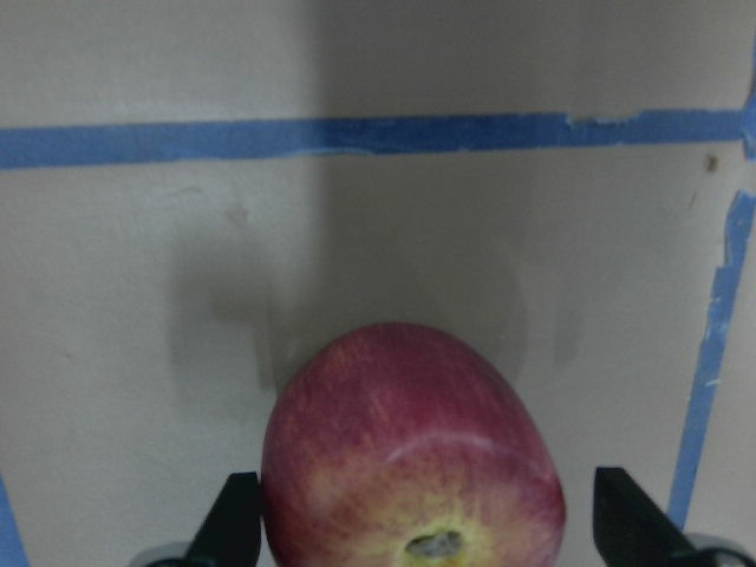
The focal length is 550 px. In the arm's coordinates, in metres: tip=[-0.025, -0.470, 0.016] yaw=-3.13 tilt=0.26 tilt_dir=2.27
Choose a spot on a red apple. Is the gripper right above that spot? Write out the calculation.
Red apple: at (405, 457)
Going straight down, the gripper lands at: (406, 436)
Gap right in the image ≈ -0.012 m
Gap up in the image ≈ 0.031 m (as if seen from straight overhead; perspective puts the point's pixel below the landing spot)
Image right, in the arm's axes = (cos(yaw), sin(yaw)) = (cos(-3.13), sin(-3.13)) = (-1.000, -0.012)
Image up, in the arm's axes = (-sin(yaw), cos(yaw)) = (0.012, -1.000)
Move = gap right × image right + gap up × image up = -0.012 × (-1.000, -0.012) + 0.031 × (0.012, -1.000) = (0.012, -0.031) m
Target = tip + move = (-0.025, -0.470) + (0.012, -0.031) = (-0.013, -0.501) m
Distance to move = √(0.012² + (-0.031)²) = 0.033 m
Lined up (within 0.02 m)? 0.033 ≥ 0.02, so no
